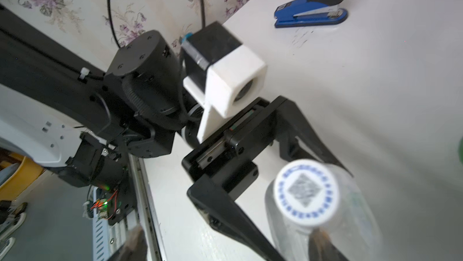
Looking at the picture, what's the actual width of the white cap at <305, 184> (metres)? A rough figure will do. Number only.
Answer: 0.03
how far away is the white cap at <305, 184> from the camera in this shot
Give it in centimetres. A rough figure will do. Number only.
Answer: 9
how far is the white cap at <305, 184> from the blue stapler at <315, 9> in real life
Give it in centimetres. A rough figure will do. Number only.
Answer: 45
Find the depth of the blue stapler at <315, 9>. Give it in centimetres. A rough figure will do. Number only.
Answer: 42
